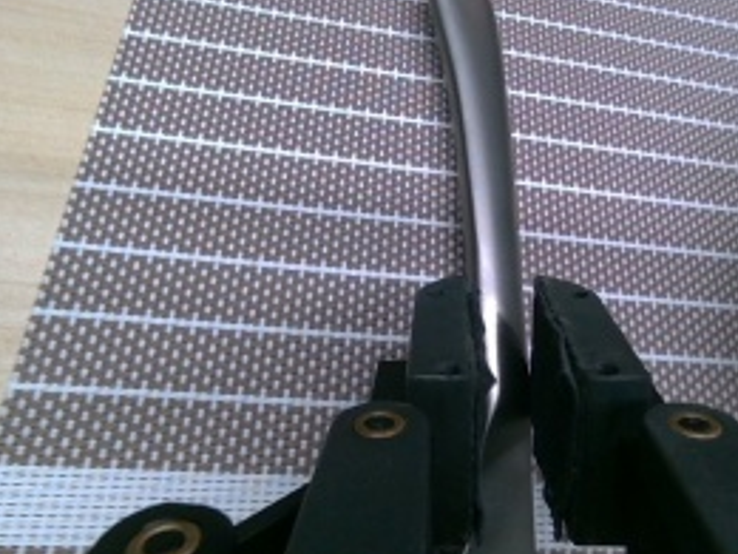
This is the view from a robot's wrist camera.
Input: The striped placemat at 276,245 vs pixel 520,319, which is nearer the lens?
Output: Pixel 520,319 is the nearer one.
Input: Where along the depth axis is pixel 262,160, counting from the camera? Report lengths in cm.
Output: Somewhere near 13 centimetres.
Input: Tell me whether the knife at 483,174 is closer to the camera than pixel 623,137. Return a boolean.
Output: true
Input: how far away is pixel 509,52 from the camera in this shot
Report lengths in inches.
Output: I'd say 6 inches.
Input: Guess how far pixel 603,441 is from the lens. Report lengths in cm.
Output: Roughly 7 centimetres from the viewpoint.
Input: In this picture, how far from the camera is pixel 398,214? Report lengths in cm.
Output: Depth: 12 centimetres.
